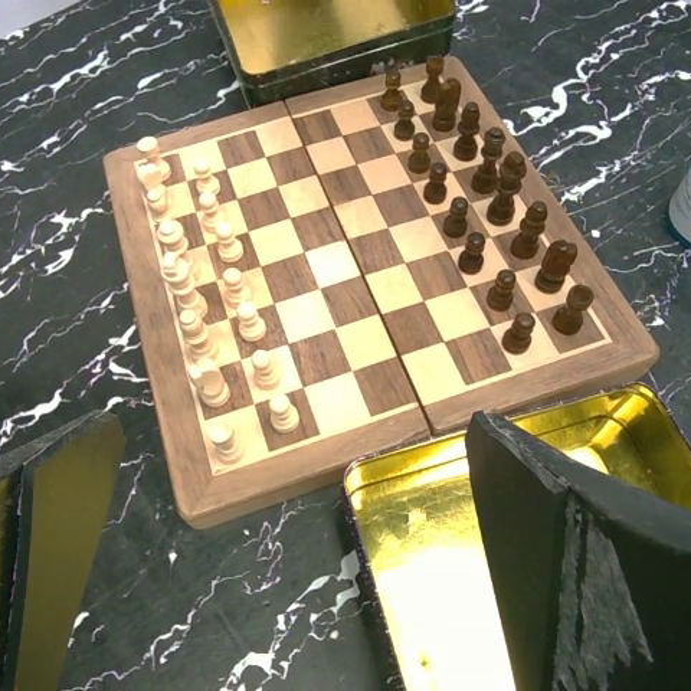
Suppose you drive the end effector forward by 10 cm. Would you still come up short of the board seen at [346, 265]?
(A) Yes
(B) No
A
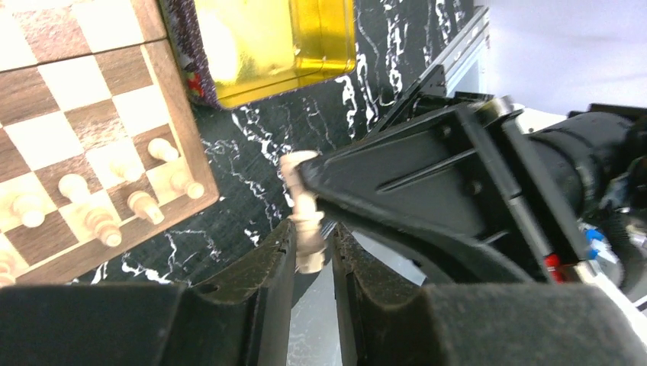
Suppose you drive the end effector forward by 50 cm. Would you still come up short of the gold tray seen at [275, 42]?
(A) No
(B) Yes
A
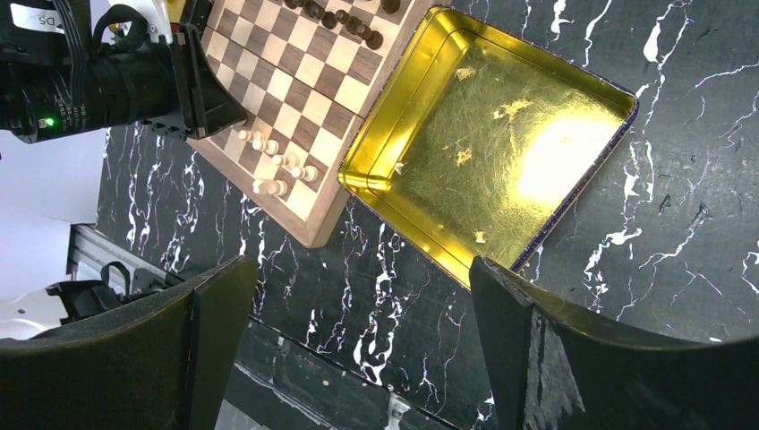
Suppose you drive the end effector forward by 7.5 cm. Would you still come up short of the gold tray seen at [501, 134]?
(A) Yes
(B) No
A
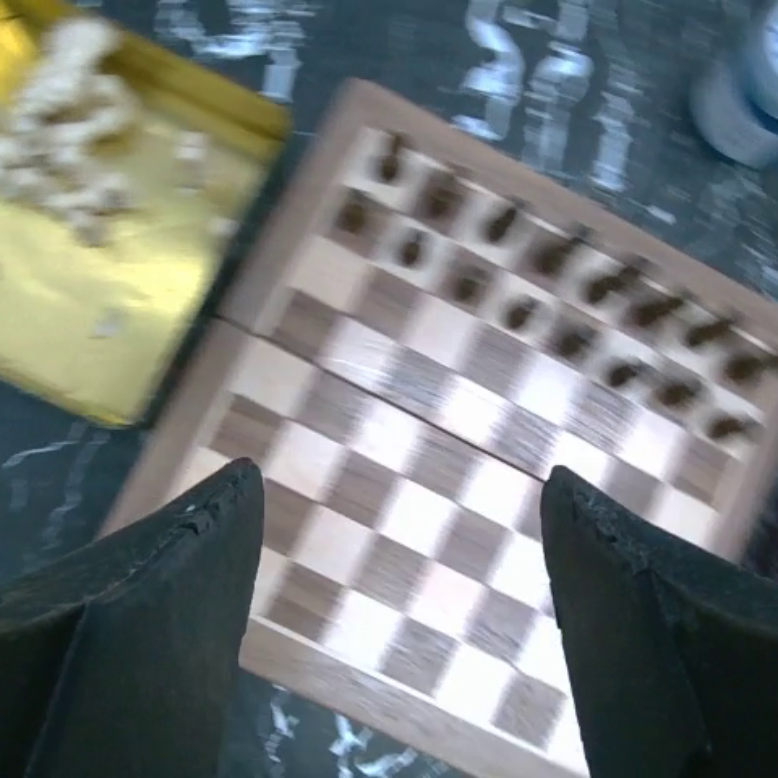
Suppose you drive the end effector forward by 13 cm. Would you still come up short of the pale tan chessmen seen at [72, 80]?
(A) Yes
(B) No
A
